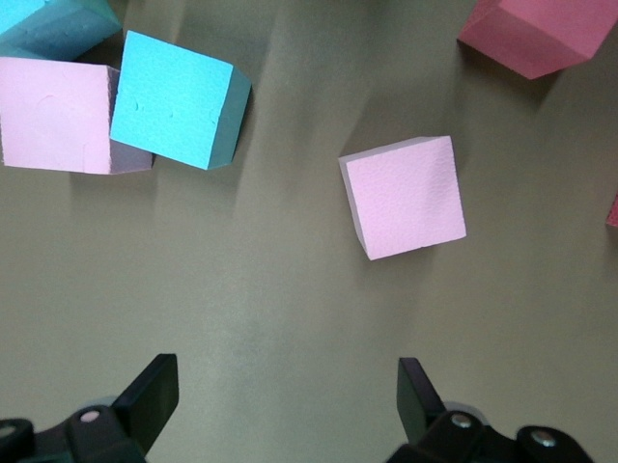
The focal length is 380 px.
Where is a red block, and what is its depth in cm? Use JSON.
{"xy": [537, 38], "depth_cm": 20.1}
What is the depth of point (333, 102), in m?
0.26
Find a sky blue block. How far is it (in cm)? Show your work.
Location: (181, 100)
Endpoints: (161, 154), (194, 52)
Size in the image = √((194 - 161)² + (154 - 52)²) = 107 px
Actual size ≈ 5.8 cm
Distance from the camera = focal length × actual size / size in the image = 380 × 5.8 / 107 = 20.6 cm
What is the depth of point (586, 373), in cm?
30.7
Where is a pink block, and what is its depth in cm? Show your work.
Location: (56, 105)
Endpoints: (70, 171), (79, 63)
Size in the image = √((79 - 70)² + (171 - 63)²) = 108 px
Actual size ≈ 6.0 cm
Distance from the camera = focal length × actual size / size in the image = 380 × 6.0 / 108 = 21.1 cm
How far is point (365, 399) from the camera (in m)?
0.32
